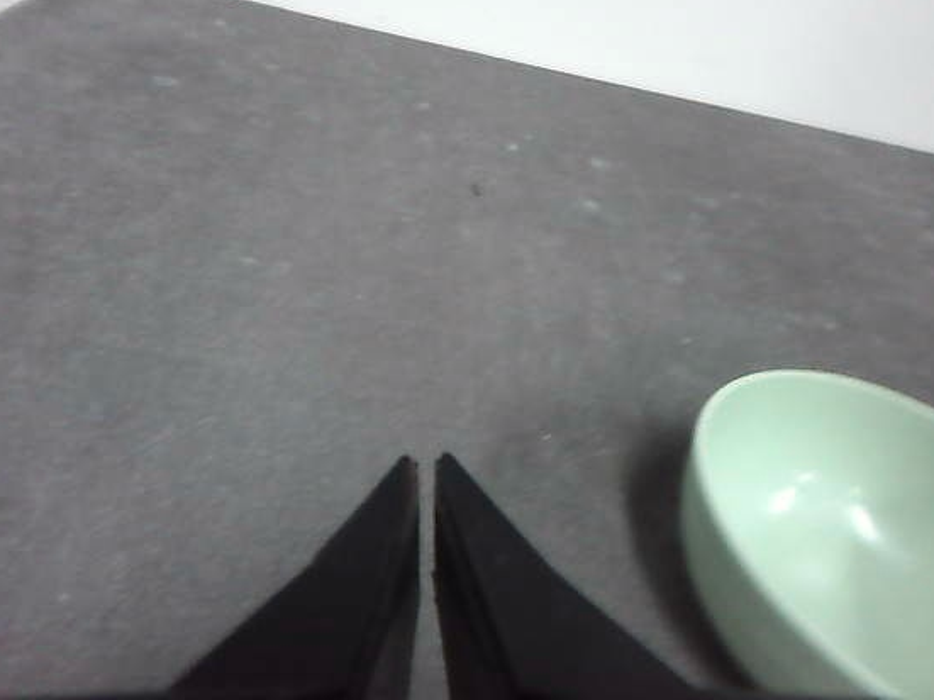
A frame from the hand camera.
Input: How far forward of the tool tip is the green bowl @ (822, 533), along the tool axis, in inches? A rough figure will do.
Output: Roughly 5 inches ahead of the tips.
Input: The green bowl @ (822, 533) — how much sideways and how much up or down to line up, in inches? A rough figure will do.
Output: Move 6 inches right and 5 inches down to align with the green bowl @ (822, 533).
